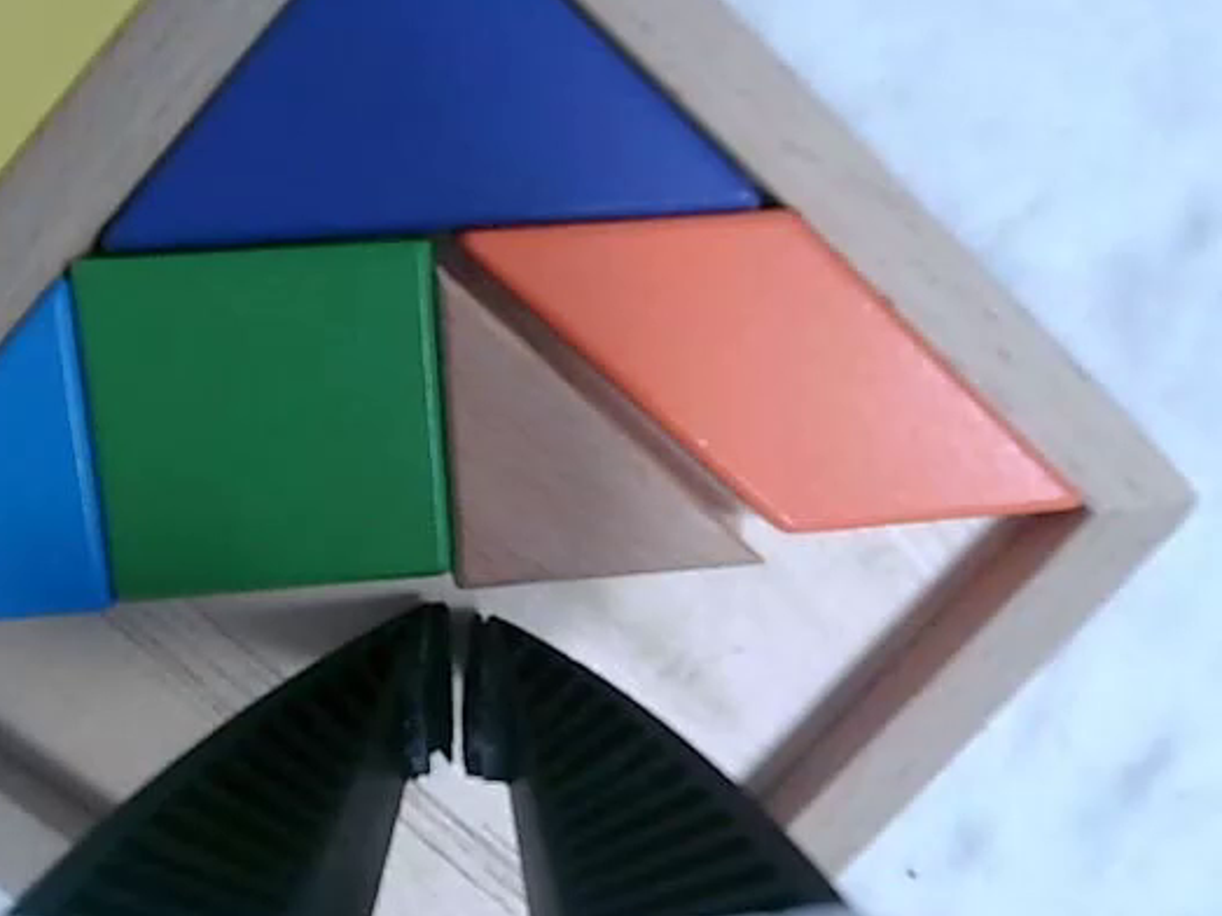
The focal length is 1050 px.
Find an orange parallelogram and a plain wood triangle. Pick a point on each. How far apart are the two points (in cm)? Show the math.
Orange parallelogram: pixel (779, 363), depth ≈ 11.4 cm
Plain wood triangle: pixel (545, 480), depth ≈ 11.3 cm
Difference in the image plane ≈ 2.8 cm
Depth difference = 11.4 - 11.3 = 0.1 cm
Total distance = sqrt(difference in the image plane^2 + depth difference^2) = sqrt(2.8^2 + 0.1^2) = 2.8 cm
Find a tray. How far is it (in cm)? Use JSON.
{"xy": [896, 244], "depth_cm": 11.4}
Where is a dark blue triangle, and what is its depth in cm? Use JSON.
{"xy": [431, 106], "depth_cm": 10.5}
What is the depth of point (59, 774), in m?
0.122
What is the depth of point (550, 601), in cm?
12.5
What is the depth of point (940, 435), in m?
0.118
